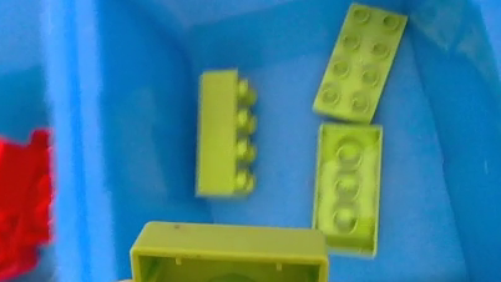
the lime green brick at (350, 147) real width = 3 cm
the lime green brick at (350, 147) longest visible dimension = 6 cm
